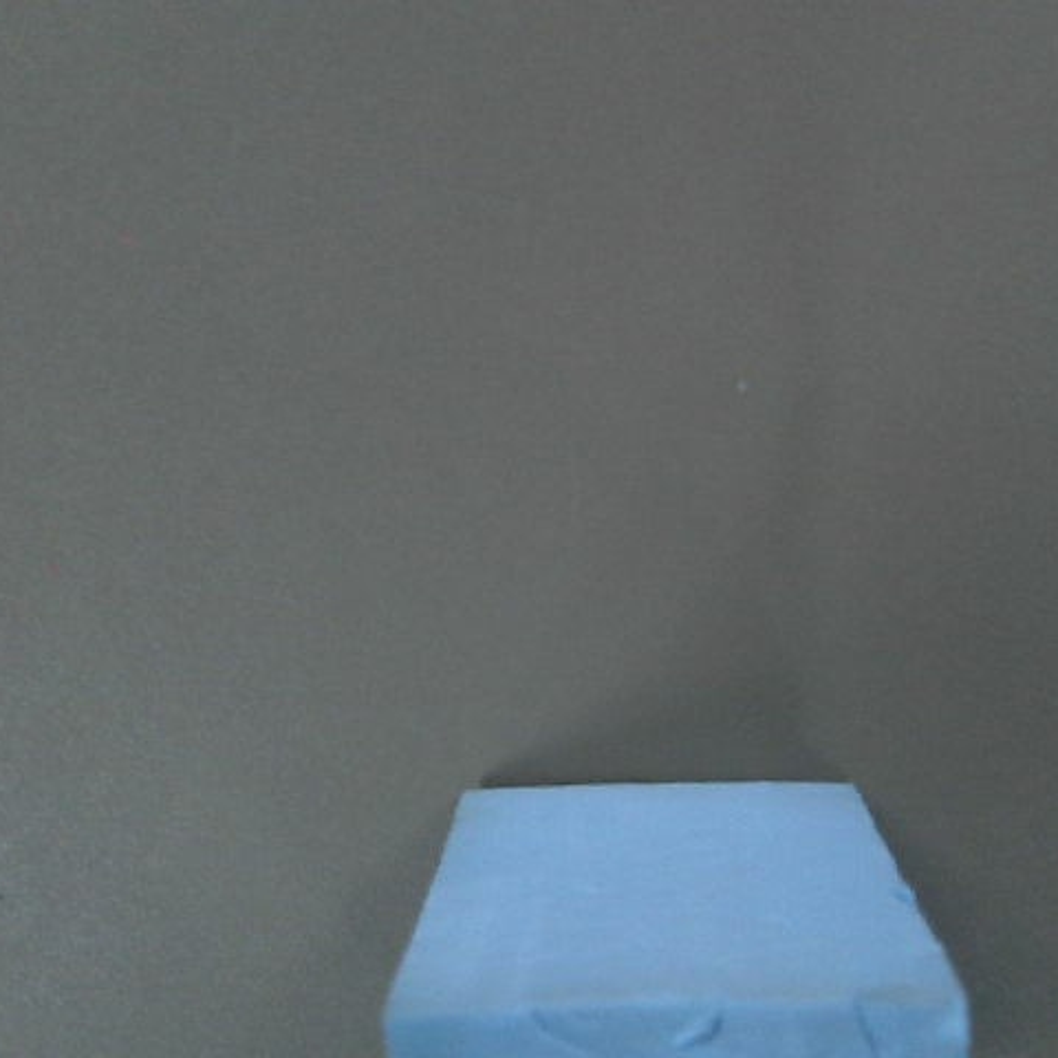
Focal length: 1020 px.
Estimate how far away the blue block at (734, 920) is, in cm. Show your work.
Physical size ~ 6.1 cm
Endpoints: (419, 920), (924, 920)
Size in pixels = 924 - 419 = 505 px
Depth = focal length * physical size / size in pixels = 1020 * 6.1 / 505 = 12.3 cm
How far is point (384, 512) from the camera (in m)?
0.17
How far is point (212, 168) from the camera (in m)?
0.16
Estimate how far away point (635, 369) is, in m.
0.16
